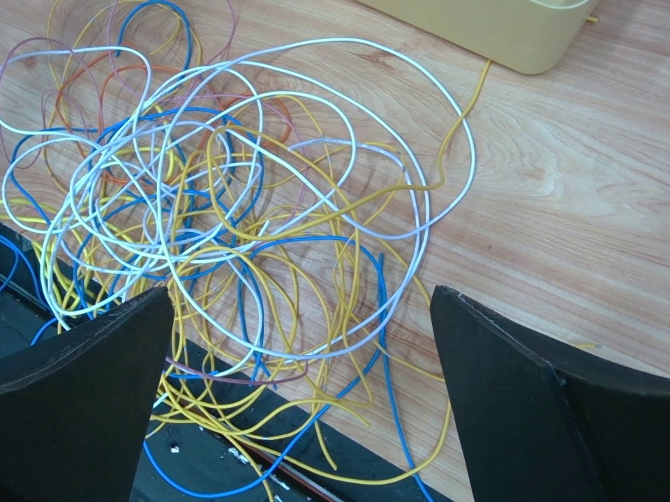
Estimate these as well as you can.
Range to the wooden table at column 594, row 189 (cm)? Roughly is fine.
24 centimetres
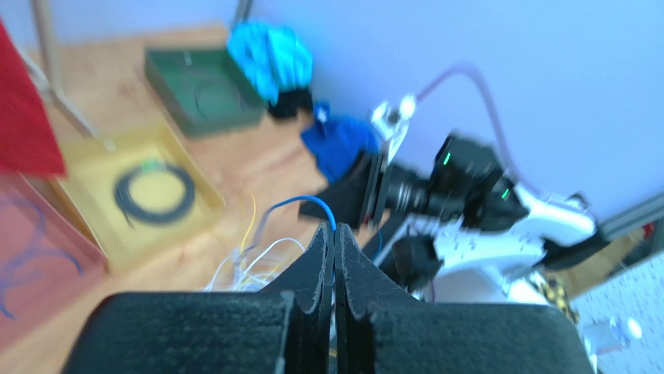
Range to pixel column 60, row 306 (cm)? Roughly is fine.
41 centimetres
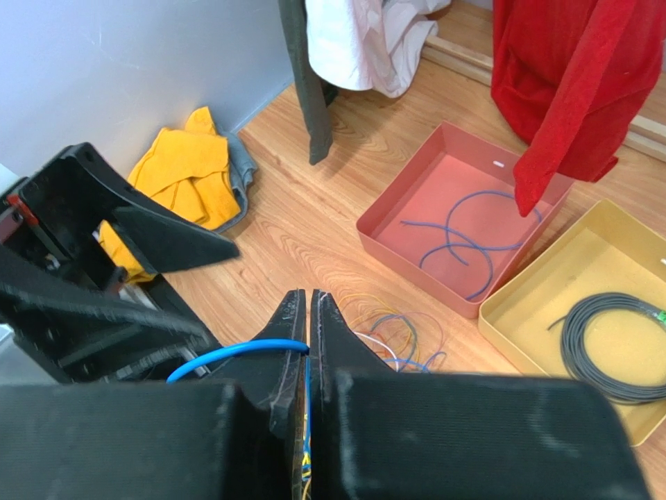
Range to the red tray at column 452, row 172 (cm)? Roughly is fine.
65 centimetres
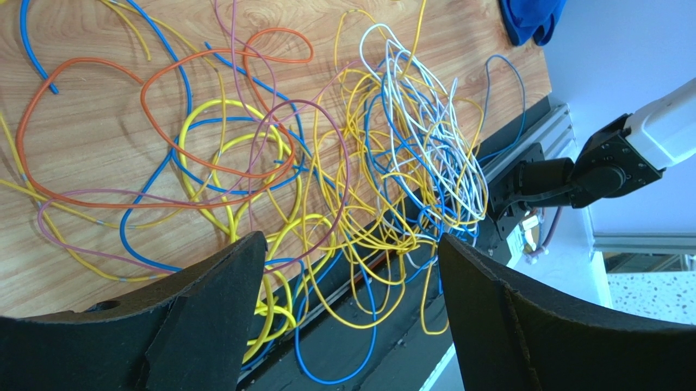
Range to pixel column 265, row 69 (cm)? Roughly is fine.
23 centimetres
